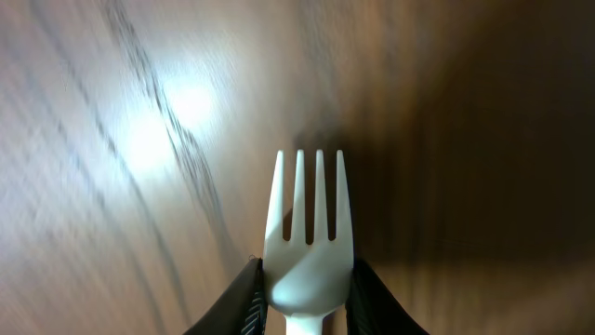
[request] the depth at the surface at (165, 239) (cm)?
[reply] 10.4 centimetres, roughly.
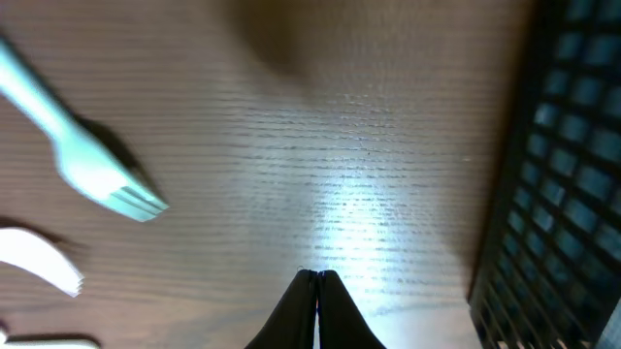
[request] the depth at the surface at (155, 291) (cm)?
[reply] 19.4 centimetres, roughly.
